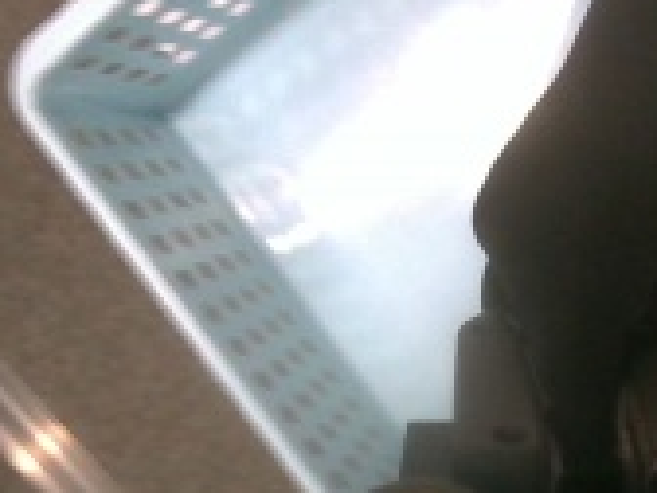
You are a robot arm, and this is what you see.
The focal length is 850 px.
how far the perforated basket wall at (236,248) from point (361,420)
I need it in cm. A rough figure will do. Digits only.

9

From the camera's viewpoint, is the perforated basket wall at (236,248) closer in than point (604,271)?

no

Can you tell how far point (467,138) is from the camera in cm? A rough figure will do. Digits only.

35

Estimate the real-world distance between point (127,377) and point (604,271). I need it in cm. A rough figure will do. Digits only.

105

